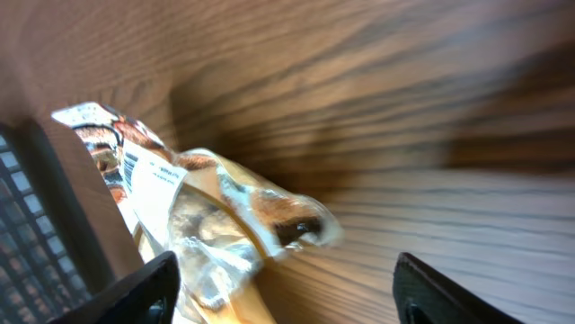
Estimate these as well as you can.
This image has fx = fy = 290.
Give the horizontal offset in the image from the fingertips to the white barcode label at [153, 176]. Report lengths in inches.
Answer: left 2.5 in
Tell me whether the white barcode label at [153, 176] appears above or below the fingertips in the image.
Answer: above
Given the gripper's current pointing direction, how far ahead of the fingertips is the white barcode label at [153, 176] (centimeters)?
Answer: approximately 5.2 cm
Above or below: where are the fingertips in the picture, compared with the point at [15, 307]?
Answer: above
